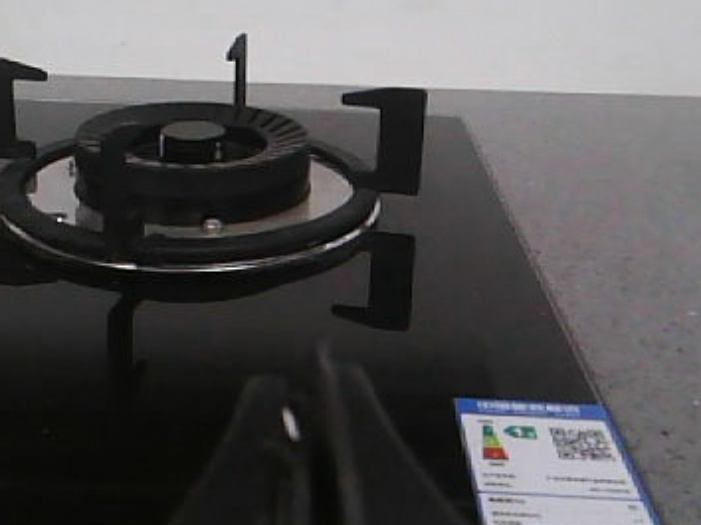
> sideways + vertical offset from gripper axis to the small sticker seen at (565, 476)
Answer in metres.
The gripper should go 0.07 m to the right and 0.10 m down.
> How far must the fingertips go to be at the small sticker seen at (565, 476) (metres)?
That's about 0.17 m.
